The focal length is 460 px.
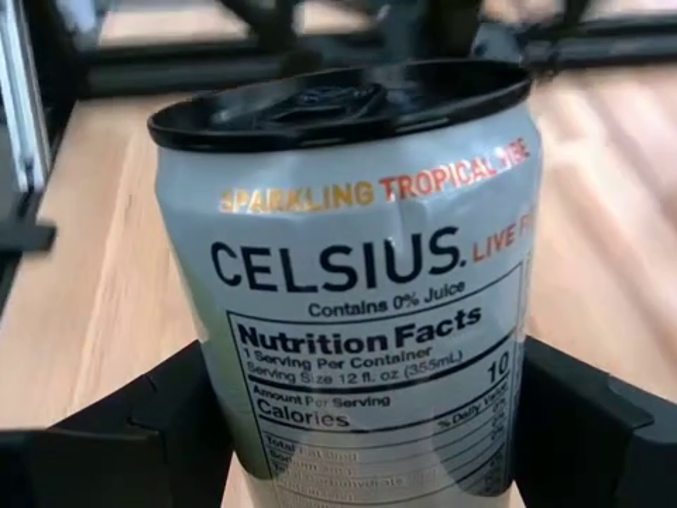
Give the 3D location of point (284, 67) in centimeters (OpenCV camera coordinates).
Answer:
(-5.1, -17.4, 42.2)

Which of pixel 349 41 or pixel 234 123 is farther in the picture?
pixel 349 41

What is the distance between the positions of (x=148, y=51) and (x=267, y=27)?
0.465ft

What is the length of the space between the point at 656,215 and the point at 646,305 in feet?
0.29

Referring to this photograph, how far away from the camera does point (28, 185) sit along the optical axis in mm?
345

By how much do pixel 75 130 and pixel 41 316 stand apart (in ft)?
0.62

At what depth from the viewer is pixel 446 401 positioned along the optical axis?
6.5cm

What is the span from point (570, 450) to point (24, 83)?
418mm

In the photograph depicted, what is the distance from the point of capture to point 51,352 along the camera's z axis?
267 millimetres

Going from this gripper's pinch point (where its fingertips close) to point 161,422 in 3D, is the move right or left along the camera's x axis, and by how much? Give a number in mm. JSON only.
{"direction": "left", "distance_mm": 30}

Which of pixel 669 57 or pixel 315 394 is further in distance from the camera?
pixel 669 57

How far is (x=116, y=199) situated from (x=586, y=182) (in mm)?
370

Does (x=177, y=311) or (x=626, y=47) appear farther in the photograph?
(x=626, y=47)

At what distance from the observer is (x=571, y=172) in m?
0.38

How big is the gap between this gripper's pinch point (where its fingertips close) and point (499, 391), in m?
0.04

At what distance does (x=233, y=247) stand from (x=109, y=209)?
12.79 inches

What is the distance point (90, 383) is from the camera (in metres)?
0.26

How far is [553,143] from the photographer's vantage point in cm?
39.8

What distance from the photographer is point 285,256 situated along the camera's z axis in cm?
5.4

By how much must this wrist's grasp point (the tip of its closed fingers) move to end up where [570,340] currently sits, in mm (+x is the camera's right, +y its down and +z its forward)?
(136, 34, 175)

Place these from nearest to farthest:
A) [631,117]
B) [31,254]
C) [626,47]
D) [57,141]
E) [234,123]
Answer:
1. [234,123]
2. [31,254]
3. [57,141]
4. [631,117]
5. [626,47]

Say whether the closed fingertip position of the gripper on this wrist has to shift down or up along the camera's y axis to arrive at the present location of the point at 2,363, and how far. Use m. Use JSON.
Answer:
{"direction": "down", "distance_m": 0.046}

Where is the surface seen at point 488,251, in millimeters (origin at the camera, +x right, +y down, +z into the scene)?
(19, 0, 58)

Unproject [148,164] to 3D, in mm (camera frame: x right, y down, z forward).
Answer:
(-156, -73, 367)

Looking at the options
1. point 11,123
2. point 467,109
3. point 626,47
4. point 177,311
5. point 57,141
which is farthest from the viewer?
point 626,47

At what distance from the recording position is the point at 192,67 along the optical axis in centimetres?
42.8

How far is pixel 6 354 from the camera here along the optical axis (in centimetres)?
26.5
